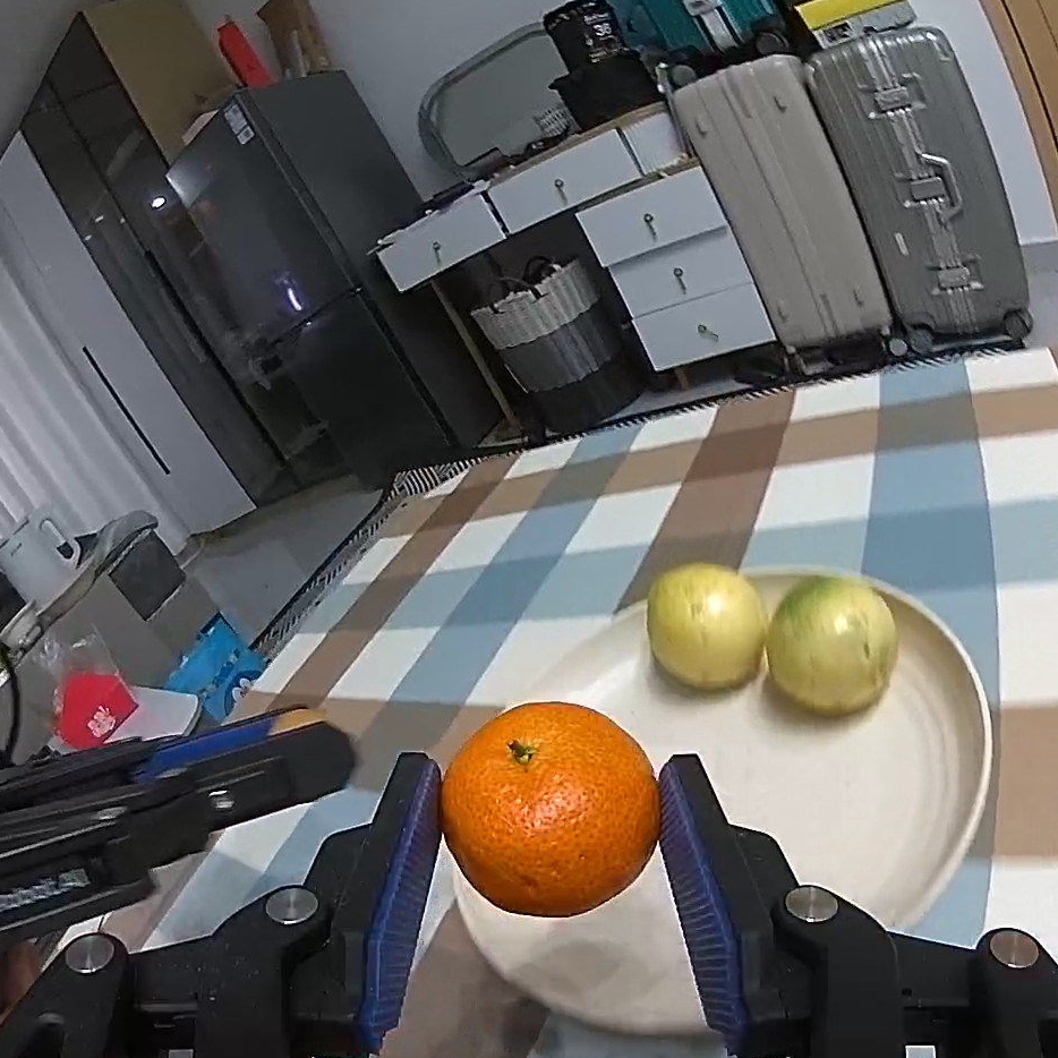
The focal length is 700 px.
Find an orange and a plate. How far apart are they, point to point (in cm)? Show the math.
Orange: pixel (548, 800), depth ≈ 11.2 cm
Plate: pixel (876, 800), depth ≈ 20.8 cm
Difference across the image ≈ 11.4 cm
Depth difference = 20.8 − 11.2 = 9.6 cm
Distance = √(difference across the image² + depth difference²) = √(11.4² + 9.6²) = 14.9 cm
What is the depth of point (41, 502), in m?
2.87
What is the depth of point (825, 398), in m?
0.46
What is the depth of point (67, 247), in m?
2.37
